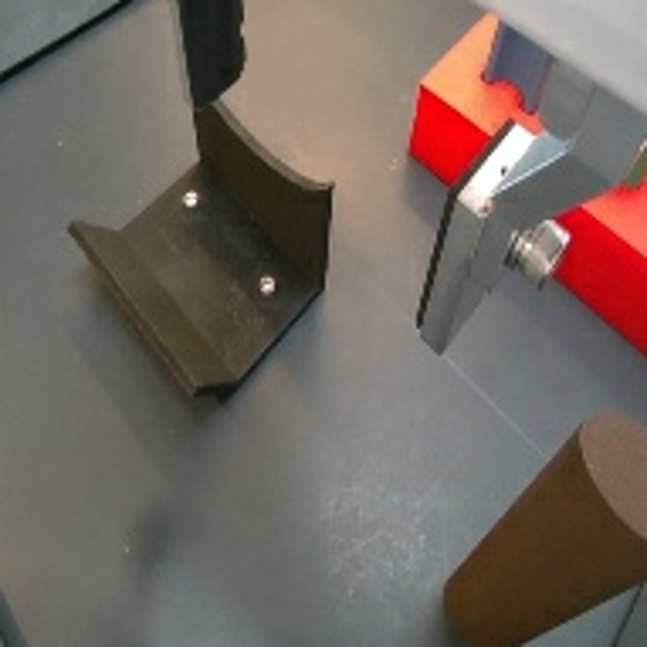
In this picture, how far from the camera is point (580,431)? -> approximately 5.9 in
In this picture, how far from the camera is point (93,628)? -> approximately 10.1 in
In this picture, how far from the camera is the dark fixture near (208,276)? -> approximately 13.2 in
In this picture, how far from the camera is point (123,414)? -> approximately 11.9 in
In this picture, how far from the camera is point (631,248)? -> approximately 12.3 in
